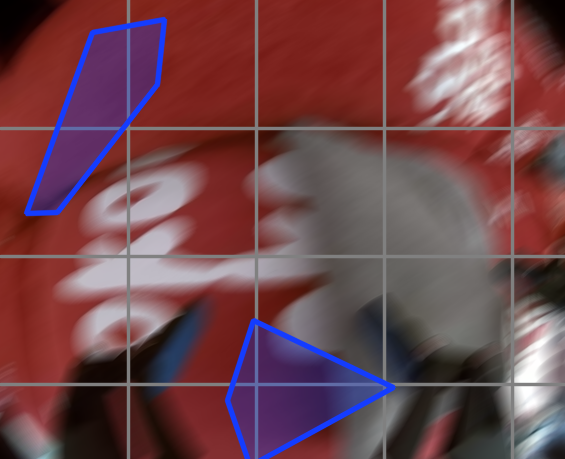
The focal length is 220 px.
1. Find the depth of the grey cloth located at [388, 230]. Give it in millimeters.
146mm.
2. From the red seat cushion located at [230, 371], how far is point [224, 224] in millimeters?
128mm.
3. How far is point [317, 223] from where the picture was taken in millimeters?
164mm.
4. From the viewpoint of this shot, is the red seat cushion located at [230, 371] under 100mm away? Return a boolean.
False
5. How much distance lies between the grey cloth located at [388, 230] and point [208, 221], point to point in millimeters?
154mm.
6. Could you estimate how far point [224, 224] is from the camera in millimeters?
193mm.
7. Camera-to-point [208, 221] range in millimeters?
194mm.
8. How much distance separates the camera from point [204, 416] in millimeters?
133mm.
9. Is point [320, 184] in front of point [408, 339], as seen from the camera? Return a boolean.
False
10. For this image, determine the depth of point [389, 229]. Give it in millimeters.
146mm.
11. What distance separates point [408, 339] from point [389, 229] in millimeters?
90mm.
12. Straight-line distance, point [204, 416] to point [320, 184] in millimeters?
225mm.
